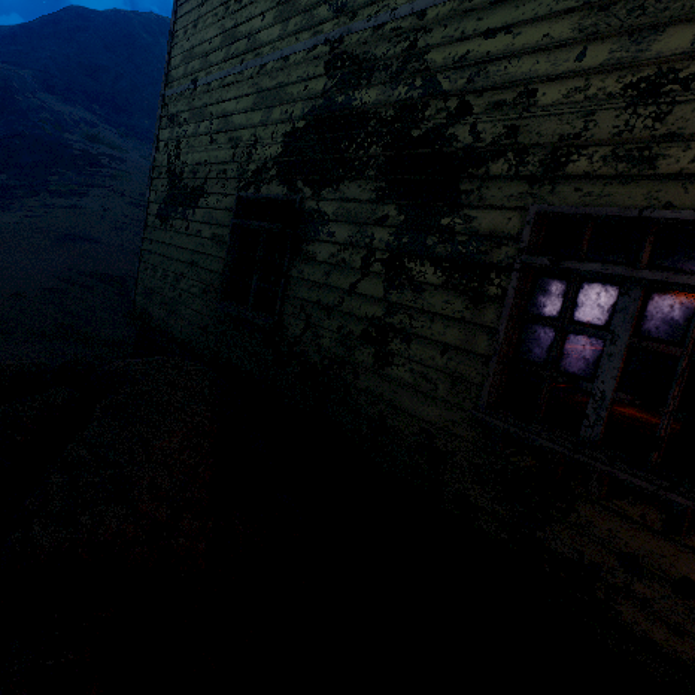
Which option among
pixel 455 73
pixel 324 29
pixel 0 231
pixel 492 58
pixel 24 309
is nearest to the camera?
pixel 492 58

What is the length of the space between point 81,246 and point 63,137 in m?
15.3

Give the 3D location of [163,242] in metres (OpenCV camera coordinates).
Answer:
(-3.14, -1.81, 7.78)

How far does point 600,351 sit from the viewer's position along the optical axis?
11.2 m

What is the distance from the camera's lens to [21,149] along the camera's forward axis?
906 inches

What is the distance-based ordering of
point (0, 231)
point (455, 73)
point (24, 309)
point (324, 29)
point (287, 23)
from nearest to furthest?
point (455, 73), point (324, 29), point (287, 23), point (24, 309), point (0, 231)

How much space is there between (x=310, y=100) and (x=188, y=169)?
9.79ft

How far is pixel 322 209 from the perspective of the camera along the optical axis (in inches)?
192

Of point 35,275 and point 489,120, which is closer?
point 489,120

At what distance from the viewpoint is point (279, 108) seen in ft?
18.0

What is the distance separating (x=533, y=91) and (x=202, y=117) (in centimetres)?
528

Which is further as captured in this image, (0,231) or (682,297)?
(0,231)

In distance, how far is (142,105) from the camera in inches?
1430

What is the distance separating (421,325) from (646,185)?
5.72 ft

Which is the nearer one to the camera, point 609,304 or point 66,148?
point 609,304

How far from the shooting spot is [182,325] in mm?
7136

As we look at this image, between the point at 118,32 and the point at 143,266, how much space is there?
45.9m

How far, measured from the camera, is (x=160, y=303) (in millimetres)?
7767

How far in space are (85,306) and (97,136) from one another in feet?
62.8

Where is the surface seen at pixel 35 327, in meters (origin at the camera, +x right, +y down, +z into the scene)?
(-7.03, -0.48, 10.13)

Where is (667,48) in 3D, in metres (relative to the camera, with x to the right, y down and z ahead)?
(1.80, -1.71, 2.79)

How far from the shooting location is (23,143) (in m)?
23.3

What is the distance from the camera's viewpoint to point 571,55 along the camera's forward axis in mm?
3155
